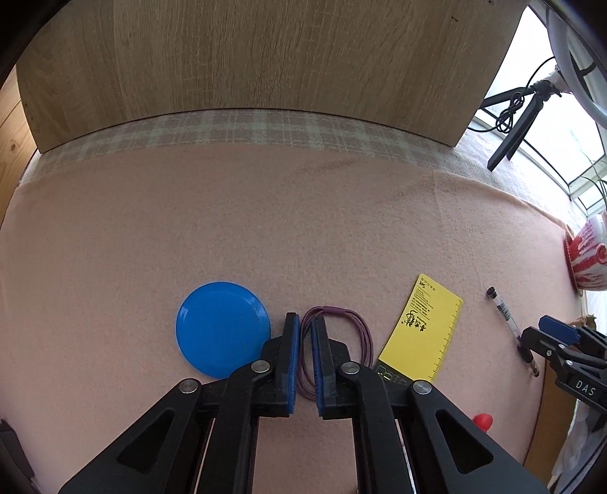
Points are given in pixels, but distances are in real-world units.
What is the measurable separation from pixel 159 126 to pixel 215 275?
159mm

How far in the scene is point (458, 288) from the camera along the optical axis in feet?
0.511

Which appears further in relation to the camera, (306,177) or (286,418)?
(306,177)

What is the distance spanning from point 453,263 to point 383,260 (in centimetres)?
6.9

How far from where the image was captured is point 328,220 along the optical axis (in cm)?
15.2

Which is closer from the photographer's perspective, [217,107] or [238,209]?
[238,209]

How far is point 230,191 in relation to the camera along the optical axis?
0.147 meters

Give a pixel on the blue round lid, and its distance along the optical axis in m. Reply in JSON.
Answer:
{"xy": [222, 328], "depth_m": 0.107}

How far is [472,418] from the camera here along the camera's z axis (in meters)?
0.120

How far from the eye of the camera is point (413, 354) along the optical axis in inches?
5.14

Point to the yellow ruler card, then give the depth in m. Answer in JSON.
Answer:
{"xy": [425, 334], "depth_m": 0.136}

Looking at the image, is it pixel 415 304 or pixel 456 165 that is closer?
pixel 415 304

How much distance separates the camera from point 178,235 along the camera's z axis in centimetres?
13.0

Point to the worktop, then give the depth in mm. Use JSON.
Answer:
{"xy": [265, 227], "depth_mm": 143}

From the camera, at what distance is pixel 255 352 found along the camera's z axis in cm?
10.7

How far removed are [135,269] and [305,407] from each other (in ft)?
0.427

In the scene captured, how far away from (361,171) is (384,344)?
12.9cm

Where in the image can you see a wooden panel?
(247,60)

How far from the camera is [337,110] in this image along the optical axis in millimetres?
192

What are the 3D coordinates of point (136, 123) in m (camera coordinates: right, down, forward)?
(-0.169, -0.135, 0.157)

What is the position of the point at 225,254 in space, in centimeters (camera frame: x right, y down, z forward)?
(-4.7, -0.3, 13.2)
